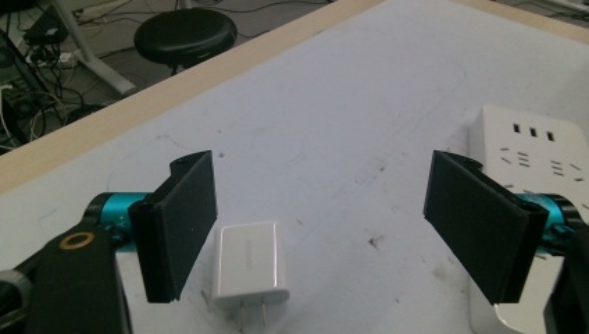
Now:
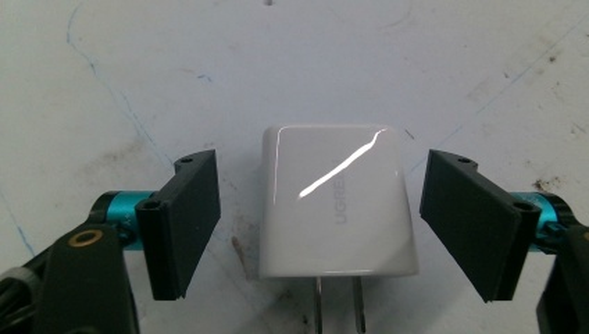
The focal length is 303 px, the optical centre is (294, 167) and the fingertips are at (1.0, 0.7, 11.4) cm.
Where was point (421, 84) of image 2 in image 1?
[307, 192]
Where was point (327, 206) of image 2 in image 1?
[243, 262]
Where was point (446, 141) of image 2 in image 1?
[321, 223]
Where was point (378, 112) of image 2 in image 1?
[281, 211]
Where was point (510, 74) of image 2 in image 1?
[358, 180]
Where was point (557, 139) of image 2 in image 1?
[383, 214]
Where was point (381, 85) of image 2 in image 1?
[284, 196]
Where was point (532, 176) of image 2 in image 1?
[368, 236]
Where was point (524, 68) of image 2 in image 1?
[366, 176]
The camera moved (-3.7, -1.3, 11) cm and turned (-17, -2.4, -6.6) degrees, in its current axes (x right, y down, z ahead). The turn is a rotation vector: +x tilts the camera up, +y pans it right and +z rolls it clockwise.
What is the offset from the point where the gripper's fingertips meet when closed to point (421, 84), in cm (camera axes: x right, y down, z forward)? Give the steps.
Same point in image 1: (307, 192)
Lens distortion: small
Without the rotation = (307, 192) rotated by (17, 2.4, 6.6) degrees = (322, 103)
Parallax in x = 322 − 421 = -99 px
Pixels from centre = 322 − 294 = 28 px
Depth = (focal length × move right − pixels from centre × move ahead) / parallax = (303 × (-3.7) − 28 × 11) / (-99) = (-1121.1 − 308) / (-99) = -1429.1 / (-99) = 14.4 cm
Right of the camera = (x − centre x) × depth / focal length = (421 − 294) × 14.4 / 303 = 6.0 cm
Down from the camera = (y − centre y) × depth / focal length = (84 − 167) × 14.4 / 303 = -3.9 cm
Offset = (right, down, depth) − fingertips = (6.0, -3.9, 14.4) − (1.0, 0.7, 11.4) = (5.0, -4.6, 3.0) cm
Between the fingers? no
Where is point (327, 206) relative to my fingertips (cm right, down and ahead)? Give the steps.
Same point in image 1: (243, 262)
Lens distortion: small
Without the rotation = (243, 262) rotated by (17, 2.4, 6.6) degrees = (253, 164)
Parallax in x = 253 − 327 = -74 px
Pixels from centre = 253 − 294 = -41 px
Depth = (focal length × move right − pixels from centre × move ahead) / parallax = (303 × (-3.7) − (-41) × 11) / (-74) = (-1121.1 − (-451)) / (-74) = -670.1 / (-74) = 9.1 cm
Right of the camera = (x − centre x) × depth / focal length = (327 − 294) × 9.1 / 303 = 1.0 cm
Down from the camera = (y − centre y) × depth / focal length = (206 − 167) × 9.1 / 303 = 1.2 cm
Offset = (right, down, depth) − fingertips = (1.0, 1.2, 9.1) − (1.0, 0.7, 11.4) = (0.0, 0.5, -2.3) cm
Between the fingers? yes
